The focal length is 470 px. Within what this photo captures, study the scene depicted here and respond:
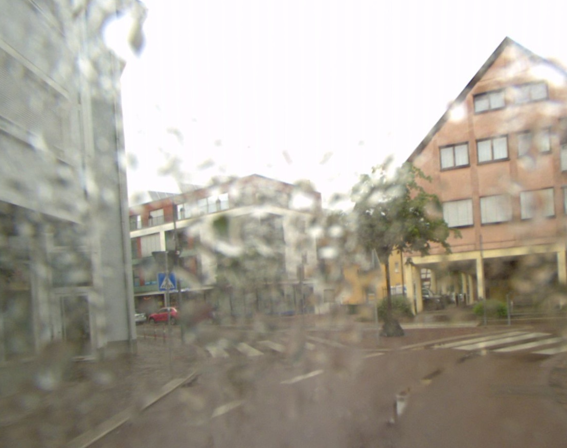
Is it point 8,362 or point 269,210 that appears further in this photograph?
point 269,210

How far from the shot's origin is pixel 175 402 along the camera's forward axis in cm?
814

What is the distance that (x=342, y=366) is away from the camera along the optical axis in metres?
10.5

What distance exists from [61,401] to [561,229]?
2392cm

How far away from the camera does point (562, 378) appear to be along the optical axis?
787 centimetres

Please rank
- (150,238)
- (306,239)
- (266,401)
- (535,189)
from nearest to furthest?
(266,401), (535,189), (306,239), (150,238)

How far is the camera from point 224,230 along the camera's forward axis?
43.1 metres

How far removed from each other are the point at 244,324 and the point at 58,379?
2325 centimetres

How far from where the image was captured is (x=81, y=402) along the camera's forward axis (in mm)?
8387

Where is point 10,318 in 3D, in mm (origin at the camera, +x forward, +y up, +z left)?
(9901, -2035, 5712)

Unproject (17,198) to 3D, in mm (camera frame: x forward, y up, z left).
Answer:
(8347, 356, 4495)

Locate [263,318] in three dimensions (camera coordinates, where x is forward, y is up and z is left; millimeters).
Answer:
(37207, -7748, 1586)

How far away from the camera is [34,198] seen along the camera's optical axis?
8.75m

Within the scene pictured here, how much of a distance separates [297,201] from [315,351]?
34.4m

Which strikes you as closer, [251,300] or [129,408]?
[129,408]

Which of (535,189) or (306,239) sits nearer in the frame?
(535,189)

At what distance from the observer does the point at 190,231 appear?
45.9 meters

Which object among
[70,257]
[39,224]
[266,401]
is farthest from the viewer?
[70,257]

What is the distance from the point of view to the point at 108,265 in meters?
17.1

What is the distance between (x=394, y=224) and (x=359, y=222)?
1199 millimetres

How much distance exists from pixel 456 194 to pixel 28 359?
893 inches

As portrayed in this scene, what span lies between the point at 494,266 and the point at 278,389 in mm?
25762

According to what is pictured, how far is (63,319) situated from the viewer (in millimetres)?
13813
